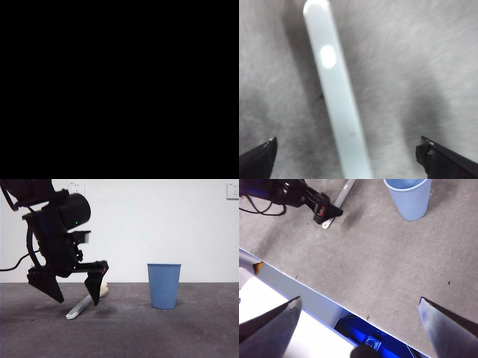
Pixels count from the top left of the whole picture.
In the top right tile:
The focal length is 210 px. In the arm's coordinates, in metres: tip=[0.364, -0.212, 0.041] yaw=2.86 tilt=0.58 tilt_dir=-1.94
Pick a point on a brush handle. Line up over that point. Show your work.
Brush handle: at (338, 111)
Spot straight below the gripper: (346, 145)
Error right in the picture ≈ -0.006 m
Error up in the picture ≈ 0.025 m
Picture right, in the arm's axes = (cos(yaw), sin(yaw)) = (cos(2.86), sin(2.86)) = (-0.961, 0.278)
Picture up, in the arm's axes = (-sin(yaw), cos(yaw)) = (-0.278, -0.961)
Move = error right × picture right + error up × picture up = -0.006 × (-0.961, 0.278) + 0.025 × (-0.278, -0.961) = (-0.001, -0.026) m
New position = tip + move = (0.364, -0.212) + (-0.001, -0.026) = (0.363, -0.238) m
Length of the move = √((-0.001)² + (-0.026)²) = 0.026 m
Lined up already (within 0.02 m)? 0.026 ≥ 0.02, so no
